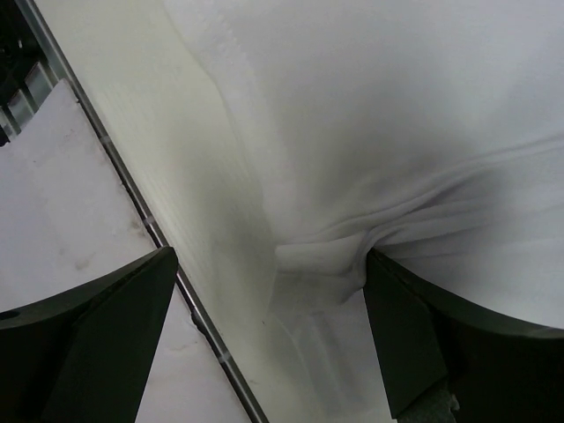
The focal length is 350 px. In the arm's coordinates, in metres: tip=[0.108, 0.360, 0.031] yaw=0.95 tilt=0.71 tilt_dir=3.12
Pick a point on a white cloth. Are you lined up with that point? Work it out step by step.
White cloth: pixel (397, 106)
Where the gripper would land, going straight down: (286, 240)
Offset right in the image ≈ 0.045 m
Offset up in the image ≈ 0.063 m
Image right, in the arm's axes = (cos(yaw), sin(yaw)) = (cos(0.95), sin(0.95)) = (0.582, 0.813)
Image up, in the arm's axes = (-sin(yaw), cos(yaw)) = (-0.813, 0.582)
Move = offset right × image right + offset up × image up = 0.045 × (0.582, 0.813) + 0.063 × (-0.813, 0.582) = (-0.025, 0.073) m
Target = tip + move = (0.108, 0.360) + (-0.025, 0.073) = (0.083, 0.433) m
Length of the move = √((-0.025)² + 0.073²) = 0.077 m
Lined up (within 0.02 m)? 0.077 ≥ 0.02, so no
